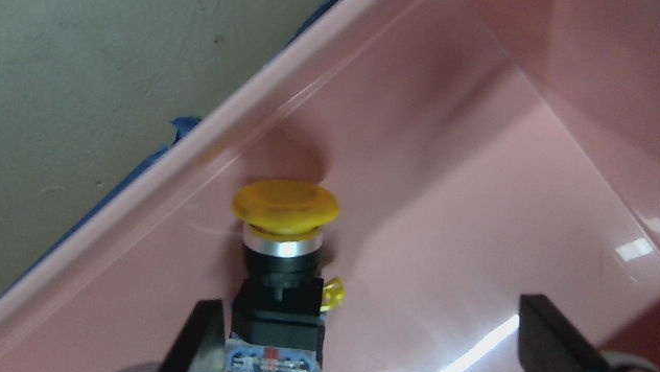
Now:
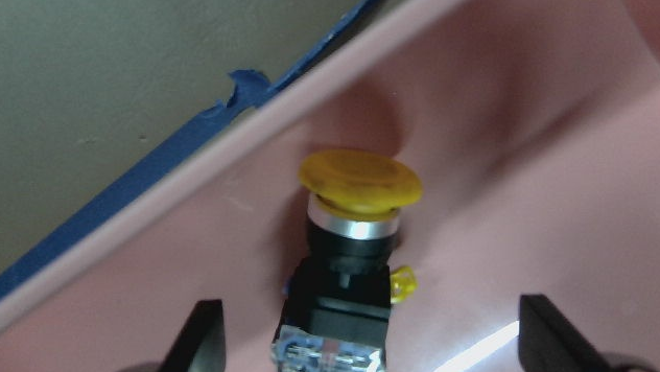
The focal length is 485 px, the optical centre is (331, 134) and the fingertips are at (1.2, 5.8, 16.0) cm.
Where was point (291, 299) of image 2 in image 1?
[234, 315]
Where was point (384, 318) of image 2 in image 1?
[317, 324]
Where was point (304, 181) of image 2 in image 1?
[235, 211]
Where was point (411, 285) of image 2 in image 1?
[340, 294]
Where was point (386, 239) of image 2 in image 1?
[312, 255]
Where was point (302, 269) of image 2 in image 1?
[243, 288]
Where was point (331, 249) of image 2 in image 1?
[263, 268]
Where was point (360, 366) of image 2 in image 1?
[299, 369]
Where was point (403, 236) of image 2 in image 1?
[334, 251]
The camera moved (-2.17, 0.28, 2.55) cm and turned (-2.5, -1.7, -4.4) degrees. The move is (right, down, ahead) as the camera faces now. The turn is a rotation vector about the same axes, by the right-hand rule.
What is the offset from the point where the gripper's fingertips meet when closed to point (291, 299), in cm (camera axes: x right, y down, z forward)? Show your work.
Same point in image 1: (234, 315)
Lens distortion: small
Corrected for the turn = (234, 315) rotated by (2.5, 1.7, 4.4) degrees = (238, 283)
Disparity in x = 238 - 291 = -53 px
Pixels from centre = 238 - 331 = -93 px
Depth = (focal length * move right - pixels from centre * move ahead) / disparity = (485 * (-2.17) - (-93) * 2.55) / (-53) = (-1052.45 - (-237.15)) / (-53) = -815.3 / (-53) = 15.4 cm
Right of the camera = (x - centre x) * depth / focal length = (291 - 331) * 15.4 / 485 = -1.3 cm
Down from the camera = (y - centre y) * depth / focal length = (299 - 134) * 15.4 / 485 = 5.2 cm
From the fingertips = (right, down, depth) - fingertips = (-1.3, 5.2, 15.4) - (1.2, 5.8, 16.0) = (-2.5, -0.6, -0.6) cm
If I closed now, would that point be between the fingertips? maybe
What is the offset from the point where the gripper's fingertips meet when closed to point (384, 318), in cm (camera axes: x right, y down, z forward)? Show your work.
Same point in image 1: (317, 324)
Lens distortion: small
Corrected for the turn = (317, 324) rotated by (2.5, 1.7, 4.4) degrees = (318, 299)
Disparity in x = 318 - 384 = -66 px
Pixels from centre = 318 - 331 = -13 px
Depth = (focal length * move right - pixels from centre * move ahead) / disparity = (485 * (-2.17) - (-13) * 2.55) / (-66) = (-1052.45 - (-33.15)) / (-66) = -1019.3 / (-66) = 15.4 cm
Right of the camera = (x - centre x) * depth / focal length = (384 - 331) * 15.4 / 485 = 1.7 cm
Down from the camera = (y - centre y) * depth / focal length = (318 - 134) * 15.4 / 485 = 5.8 cm
From the fingertips = (right, down, depth) - fingertips = (1.7, 5.8, 15.4) - (1.2, 5.8, 16.0) = (0.5, 0.0, -0.6) cm
If I closed now, would that point be between the fingertips? yes
